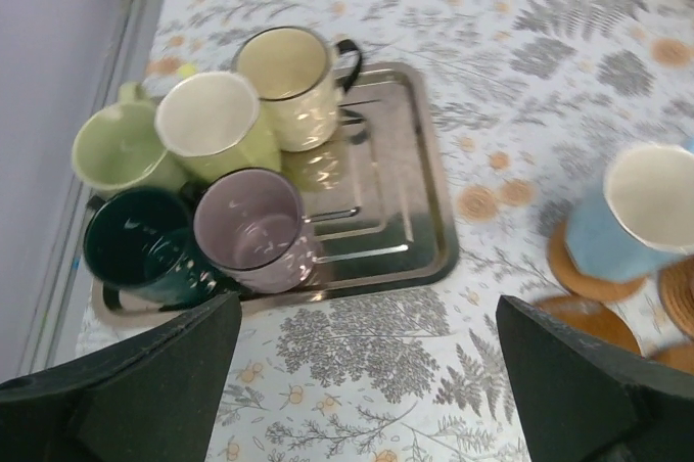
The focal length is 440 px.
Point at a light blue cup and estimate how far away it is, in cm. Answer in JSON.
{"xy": [655, 215], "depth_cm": 34.0}
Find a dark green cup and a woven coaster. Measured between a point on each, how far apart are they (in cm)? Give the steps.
Dark green cup: at (146, 261), depth ≈ 40.6 cm
Woven coaster: at (598, 290), depth ≈ 38.9 cm
Difference across the image ≈ 41.2 cm
Depth difference = 40.6 − 38.9 = 1.7 cm
Distance = √(difference across the image² + depth difference²) = √(41.2² + 1.7²) = 41.2 cm
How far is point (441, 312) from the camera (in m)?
0.398
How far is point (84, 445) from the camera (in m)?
0.069
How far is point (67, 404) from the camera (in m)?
0.065
